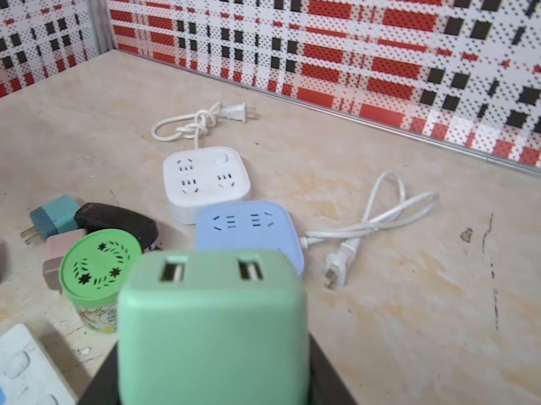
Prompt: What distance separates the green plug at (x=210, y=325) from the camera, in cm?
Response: approximately 7.0 cm

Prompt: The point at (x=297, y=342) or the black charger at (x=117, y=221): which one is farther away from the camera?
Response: the black charger at (x=117, y=221)

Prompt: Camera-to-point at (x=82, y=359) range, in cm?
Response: approximately 27.4 cm

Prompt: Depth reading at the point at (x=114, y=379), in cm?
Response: approximately 7.6 cm

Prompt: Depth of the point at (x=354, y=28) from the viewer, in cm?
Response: approximately 54.6 cm

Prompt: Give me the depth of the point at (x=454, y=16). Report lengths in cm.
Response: approximately 48.6 cm

